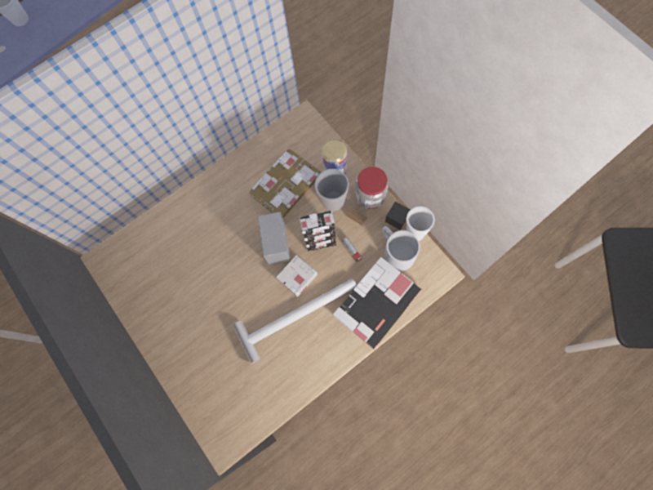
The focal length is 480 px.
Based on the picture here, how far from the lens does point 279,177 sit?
1.356m

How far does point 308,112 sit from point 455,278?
25.53 inches

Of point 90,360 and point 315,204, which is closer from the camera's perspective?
point 90,360

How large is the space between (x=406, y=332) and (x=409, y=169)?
724 mm

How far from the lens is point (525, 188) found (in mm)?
1398

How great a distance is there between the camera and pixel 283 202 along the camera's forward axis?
1333mm

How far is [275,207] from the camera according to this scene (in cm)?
133.0

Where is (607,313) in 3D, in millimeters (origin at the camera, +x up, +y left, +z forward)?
(-304, -1253, 2141)

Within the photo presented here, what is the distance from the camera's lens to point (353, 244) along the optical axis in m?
1.312

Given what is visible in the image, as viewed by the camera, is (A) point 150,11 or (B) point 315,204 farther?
(B) point 315,204

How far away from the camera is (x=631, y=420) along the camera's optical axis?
2010 mm

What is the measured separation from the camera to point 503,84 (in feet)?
3.919

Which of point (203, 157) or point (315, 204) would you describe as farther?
point (203, 157)

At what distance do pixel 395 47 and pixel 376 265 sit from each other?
0.719 m

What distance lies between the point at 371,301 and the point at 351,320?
0.071 m

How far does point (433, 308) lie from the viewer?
7.159ft

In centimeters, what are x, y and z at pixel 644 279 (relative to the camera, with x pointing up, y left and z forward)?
(-12.4, -113.8, 172.0)
